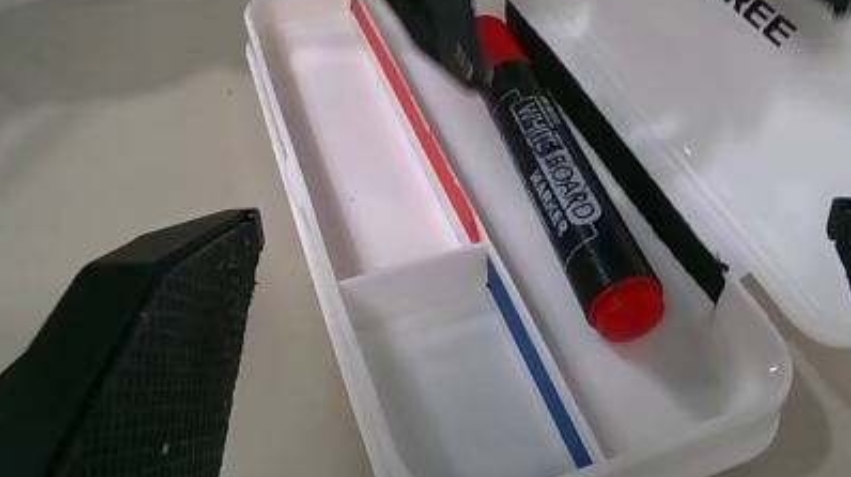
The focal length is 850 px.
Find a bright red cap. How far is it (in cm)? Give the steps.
Location: (629, 311)
Opposite edges: (595, 326), (661, 293)
Size in pixels = √((661 − 595)² + (326 − 293)²) = 74 px
Real size ≈ 1.5 cm
Depth = focal length × real size / size in pixels = 850 × 1.5 / 74 = 17.2 cm
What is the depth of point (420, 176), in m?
0.21
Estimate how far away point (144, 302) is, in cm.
6.9
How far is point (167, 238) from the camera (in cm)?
8.4
